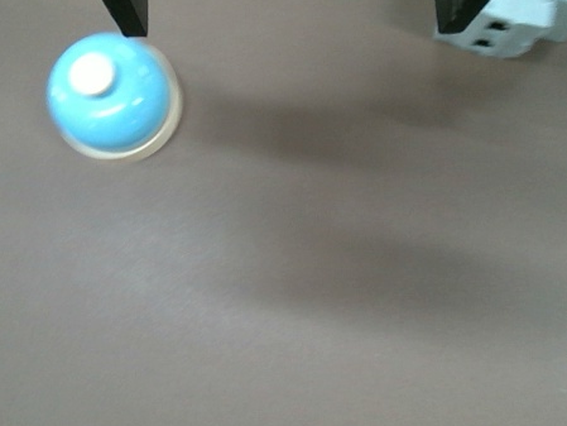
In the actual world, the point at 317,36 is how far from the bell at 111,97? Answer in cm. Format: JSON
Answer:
{"estimate_cm": 11.4}
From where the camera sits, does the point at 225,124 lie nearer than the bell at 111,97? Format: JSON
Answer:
{"estimate": false}
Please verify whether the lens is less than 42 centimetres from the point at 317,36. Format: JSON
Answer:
{"estimate": true}
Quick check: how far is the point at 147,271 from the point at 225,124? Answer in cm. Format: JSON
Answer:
{"estimate_cm": 8.6}
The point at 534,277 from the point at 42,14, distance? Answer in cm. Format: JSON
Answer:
{"estimate_cm": 29.5}
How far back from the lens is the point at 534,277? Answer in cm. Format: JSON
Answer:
{"estimate_cm": 24.7}
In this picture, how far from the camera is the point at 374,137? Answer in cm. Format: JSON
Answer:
{"estimate_cm": 25.6}
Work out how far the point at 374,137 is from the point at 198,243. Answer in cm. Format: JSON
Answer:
{"estimate_cm": 10.6}
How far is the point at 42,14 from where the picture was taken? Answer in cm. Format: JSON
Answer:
{"estimate_cm": 26.2}
